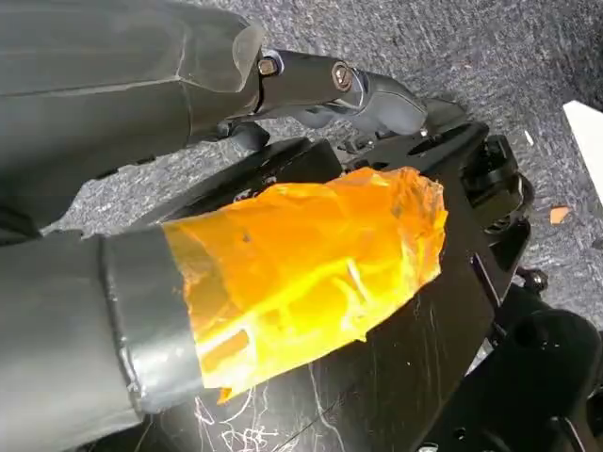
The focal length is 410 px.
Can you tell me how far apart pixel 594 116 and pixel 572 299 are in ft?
1.050

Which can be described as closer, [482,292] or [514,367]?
[482,292]

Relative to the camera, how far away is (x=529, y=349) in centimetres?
28.3

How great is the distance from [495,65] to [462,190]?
0.409 meters

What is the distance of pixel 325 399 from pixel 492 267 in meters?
0.121

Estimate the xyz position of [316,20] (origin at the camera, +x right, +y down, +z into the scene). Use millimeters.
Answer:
(22, -298, 581)

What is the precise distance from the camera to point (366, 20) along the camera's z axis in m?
0.557

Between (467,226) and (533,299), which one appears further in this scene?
(533,299)

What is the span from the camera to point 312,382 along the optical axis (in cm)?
13.9

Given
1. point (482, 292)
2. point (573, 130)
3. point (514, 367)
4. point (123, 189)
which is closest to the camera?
point (482, 292)

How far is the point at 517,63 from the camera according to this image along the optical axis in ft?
1.671

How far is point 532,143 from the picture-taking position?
54.2 centimetres

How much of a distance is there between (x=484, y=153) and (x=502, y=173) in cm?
1.9

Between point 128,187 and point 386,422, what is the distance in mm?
824

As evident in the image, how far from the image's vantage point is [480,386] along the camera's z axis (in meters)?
0.267

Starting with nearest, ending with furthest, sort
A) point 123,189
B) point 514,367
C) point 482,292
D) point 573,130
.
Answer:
point 482,292, point 514,367, point 573,130, point 123,189

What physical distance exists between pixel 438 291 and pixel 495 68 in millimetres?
464

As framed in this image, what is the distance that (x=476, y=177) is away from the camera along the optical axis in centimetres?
23.7

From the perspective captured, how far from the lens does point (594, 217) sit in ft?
1.805

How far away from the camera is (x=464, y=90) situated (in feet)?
1.792

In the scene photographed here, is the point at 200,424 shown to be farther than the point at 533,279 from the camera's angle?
No

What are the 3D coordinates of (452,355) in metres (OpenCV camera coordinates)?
(0.068, 0.058, 0.176)

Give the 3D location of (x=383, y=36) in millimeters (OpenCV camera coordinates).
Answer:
(116, -266, 557)
